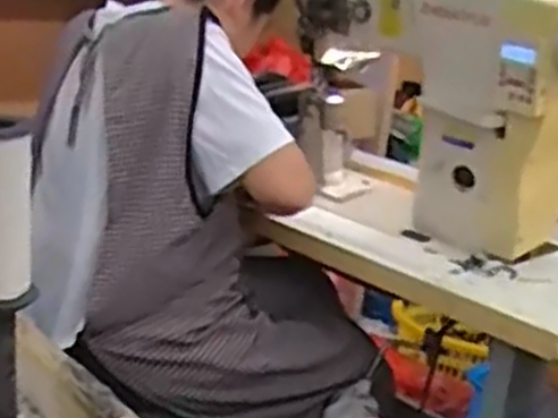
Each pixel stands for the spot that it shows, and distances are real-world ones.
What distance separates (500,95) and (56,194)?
0.66m

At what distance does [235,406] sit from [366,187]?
49.8cm

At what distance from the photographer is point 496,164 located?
1.33 metres

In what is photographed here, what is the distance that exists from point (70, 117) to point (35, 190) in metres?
0.14

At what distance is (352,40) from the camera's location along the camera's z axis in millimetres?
1502

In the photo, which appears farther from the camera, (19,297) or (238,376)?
(238,376)

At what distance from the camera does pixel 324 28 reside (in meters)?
1.50

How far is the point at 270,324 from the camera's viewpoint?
1.41 meters

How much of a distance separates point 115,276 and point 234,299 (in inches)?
7.73

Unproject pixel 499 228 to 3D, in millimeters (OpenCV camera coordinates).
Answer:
(326, 29, 1338)

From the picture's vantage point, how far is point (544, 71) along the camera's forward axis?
3.980 ft

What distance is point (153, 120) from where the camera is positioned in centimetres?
124.2

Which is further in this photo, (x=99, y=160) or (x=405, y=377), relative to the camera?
(x=405, y=377)

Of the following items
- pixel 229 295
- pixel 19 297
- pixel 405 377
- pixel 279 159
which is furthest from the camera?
pixel 405 377

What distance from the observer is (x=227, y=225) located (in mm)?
1326

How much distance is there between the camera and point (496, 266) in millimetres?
1337

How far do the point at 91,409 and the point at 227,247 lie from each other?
0.63 m

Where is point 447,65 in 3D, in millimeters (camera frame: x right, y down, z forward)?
(248, -212, 1334)

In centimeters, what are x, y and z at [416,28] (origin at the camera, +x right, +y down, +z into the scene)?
(20.8, -27.3, 136.8)

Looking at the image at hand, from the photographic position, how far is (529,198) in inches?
52.12

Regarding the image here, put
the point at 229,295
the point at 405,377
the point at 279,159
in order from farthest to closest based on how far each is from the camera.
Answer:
the point at 405,377
the point at 229,295
the point at 279,159

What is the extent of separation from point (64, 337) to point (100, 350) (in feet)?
0.19

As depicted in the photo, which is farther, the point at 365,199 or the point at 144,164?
the point at 365,199
